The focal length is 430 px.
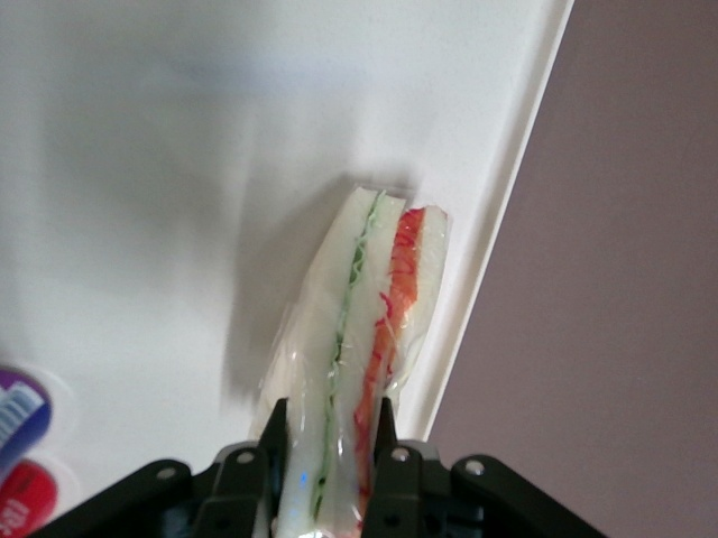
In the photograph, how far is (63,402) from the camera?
22.6cm

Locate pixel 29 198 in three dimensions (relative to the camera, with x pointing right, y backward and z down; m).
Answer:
(-0.149, -0.191, -0.032)

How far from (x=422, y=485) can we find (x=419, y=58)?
0.184m

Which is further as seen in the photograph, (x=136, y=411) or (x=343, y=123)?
(x=136, y=411)

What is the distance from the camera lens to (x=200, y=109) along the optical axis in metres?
0.192

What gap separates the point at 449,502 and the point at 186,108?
18.4 centimetres

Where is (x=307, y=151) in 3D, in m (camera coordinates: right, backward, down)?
(-0.027, -0.208, -0.057)

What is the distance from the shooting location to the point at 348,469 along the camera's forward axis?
136mm

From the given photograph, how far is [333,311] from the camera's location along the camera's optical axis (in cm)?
16.3

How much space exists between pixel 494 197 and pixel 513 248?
3.4 centimetres

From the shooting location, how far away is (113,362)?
0.224m

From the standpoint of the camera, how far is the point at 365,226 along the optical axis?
0.186m

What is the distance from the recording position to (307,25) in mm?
189

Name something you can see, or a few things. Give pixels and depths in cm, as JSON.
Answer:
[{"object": "sandwich", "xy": [359, 336], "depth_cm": 15.9}, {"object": "tray", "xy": [169, 167], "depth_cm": 19.8}]

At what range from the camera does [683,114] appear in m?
0.242

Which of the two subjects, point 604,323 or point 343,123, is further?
point 604,323

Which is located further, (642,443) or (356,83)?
(642,443)

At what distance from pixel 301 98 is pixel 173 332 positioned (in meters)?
0.135
